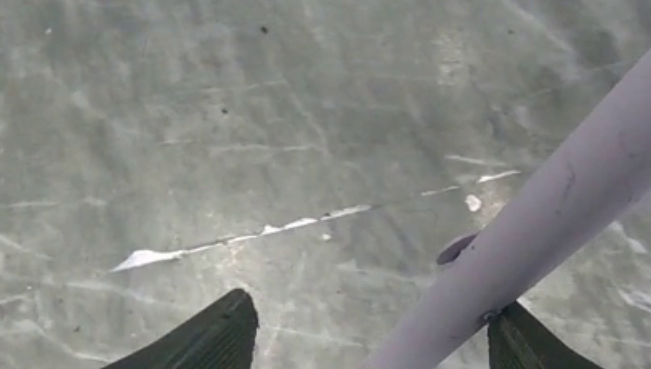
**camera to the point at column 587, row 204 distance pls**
Roughly 10.3 cm from the viewpoint.

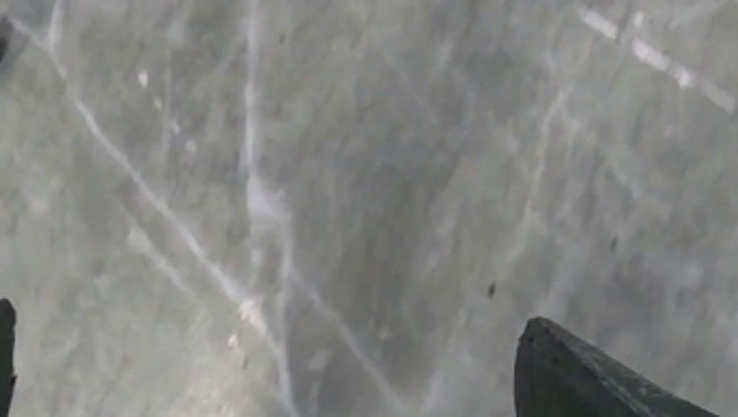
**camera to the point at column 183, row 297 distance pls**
Roughly 30.9 cm from the viewpoint.

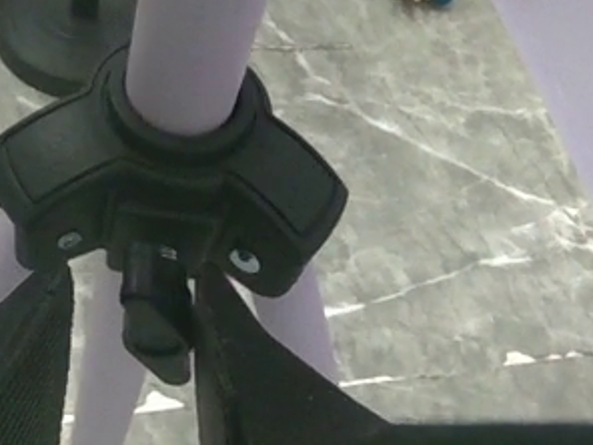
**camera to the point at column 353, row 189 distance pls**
Roughly 52.1 cm from the viewpoint.

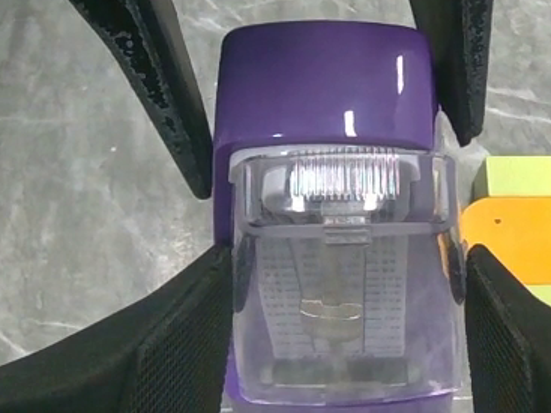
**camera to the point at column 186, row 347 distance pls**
Roughly 11.0 cm from the viewpoint.

